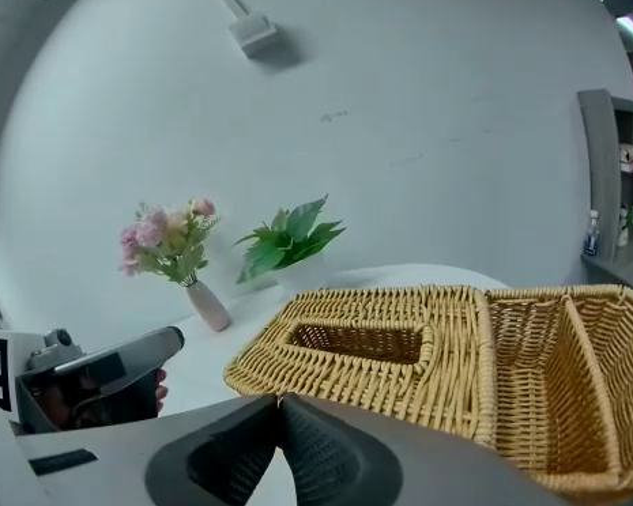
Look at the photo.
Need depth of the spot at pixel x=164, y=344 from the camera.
Its depth is about 13.4 centimetres.
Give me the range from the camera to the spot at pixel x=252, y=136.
It's about 46.4 centimetres away.
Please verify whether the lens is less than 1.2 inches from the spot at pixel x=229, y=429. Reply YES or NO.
NO.
